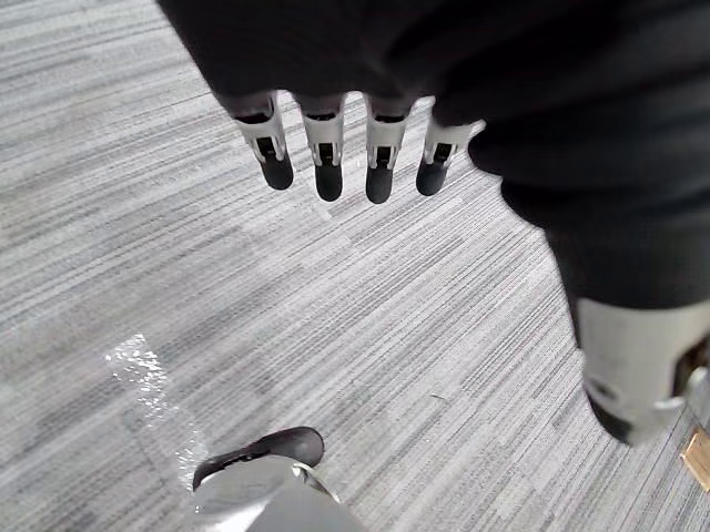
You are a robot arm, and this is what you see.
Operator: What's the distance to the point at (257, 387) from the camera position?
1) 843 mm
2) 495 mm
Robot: 2
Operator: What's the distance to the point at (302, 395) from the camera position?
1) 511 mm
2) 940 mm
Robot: 1
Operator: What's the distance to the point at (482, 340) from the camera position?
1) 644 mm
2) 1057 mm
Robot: 1
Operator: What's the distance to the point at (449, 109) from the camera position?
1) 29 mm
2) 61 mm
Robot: 2
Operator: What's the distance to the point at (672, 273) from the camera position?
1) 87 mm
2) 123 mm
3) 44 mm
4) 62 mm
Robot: 4
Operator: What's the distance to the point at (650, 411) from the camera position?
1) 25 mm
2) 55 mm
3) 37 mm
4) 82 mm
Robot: 4
